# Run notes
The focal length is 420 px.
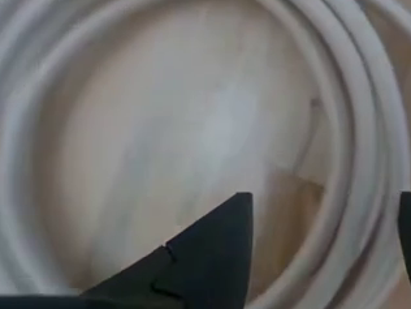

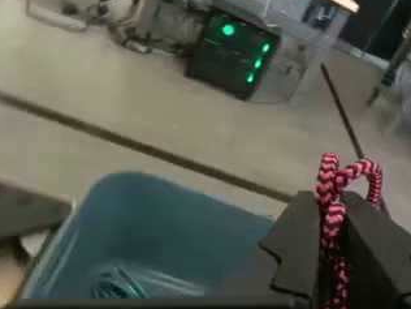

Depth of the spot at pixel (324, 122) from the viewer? about 3.160 m
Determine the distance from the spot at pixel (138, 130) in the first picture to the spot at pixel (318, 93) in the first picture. about 0.062 m
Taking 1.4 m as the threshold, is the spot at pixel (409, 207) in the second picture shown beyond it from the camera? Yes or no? yes
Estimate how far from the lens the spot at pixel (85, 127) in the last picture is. about 2.038 m
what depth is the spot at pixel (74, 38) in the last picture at about 2.699 m
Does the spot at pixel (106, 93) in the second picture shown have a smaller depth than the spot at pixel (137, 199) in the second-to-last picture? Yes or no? no
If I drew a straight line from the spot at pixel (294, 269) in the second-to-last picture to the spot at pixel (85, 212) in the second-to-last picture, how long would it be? about 0.075 m
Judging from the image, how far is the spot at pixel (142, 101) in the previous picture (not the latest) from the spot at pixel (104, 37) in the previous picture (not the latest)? about 0.026 m
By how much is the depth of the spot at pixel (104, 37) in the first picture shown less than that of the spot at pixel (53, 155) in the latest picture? 1.644 m
